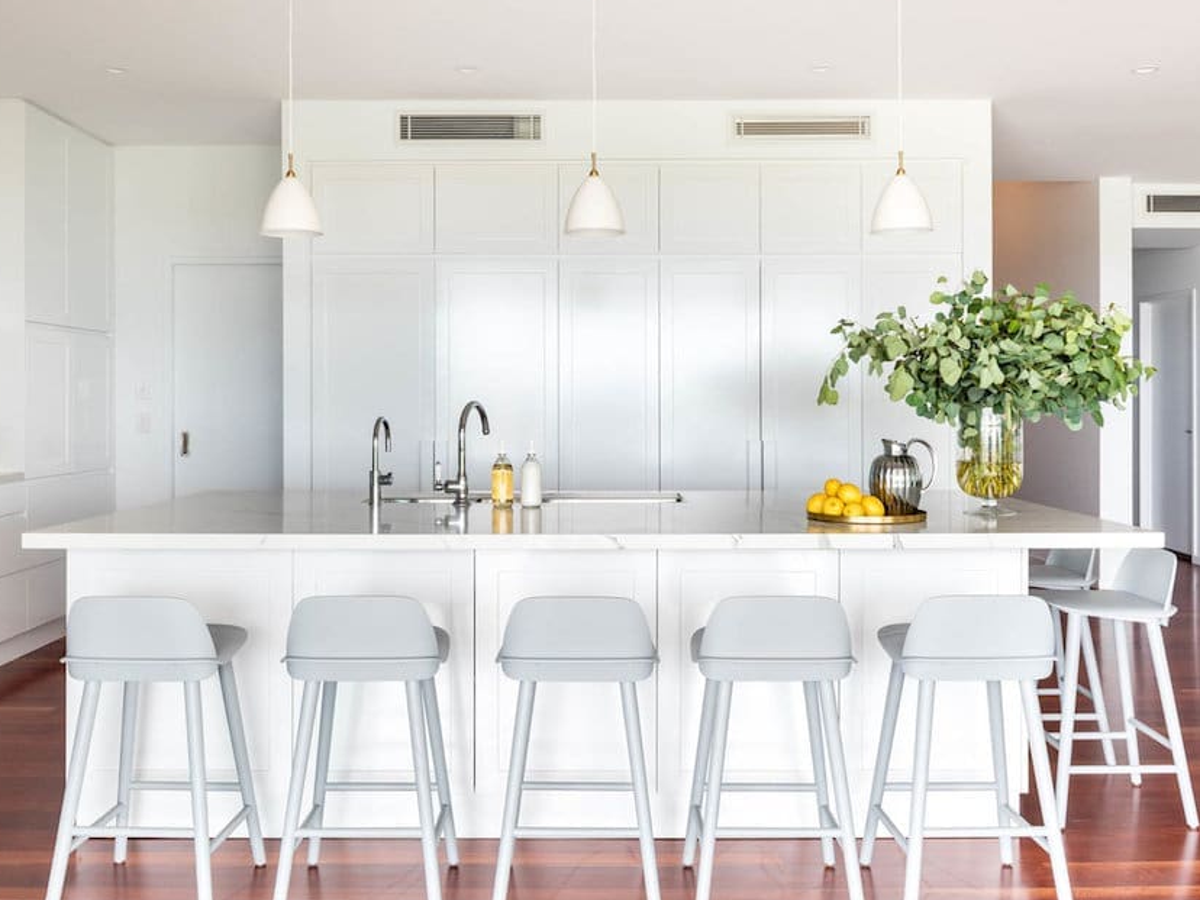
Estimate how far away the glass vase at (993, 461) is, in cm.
346.7
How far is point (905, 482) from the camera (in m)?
3.270
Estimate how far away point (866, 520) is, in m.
3.172
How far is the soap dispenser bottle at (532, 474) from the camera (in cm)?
370.9
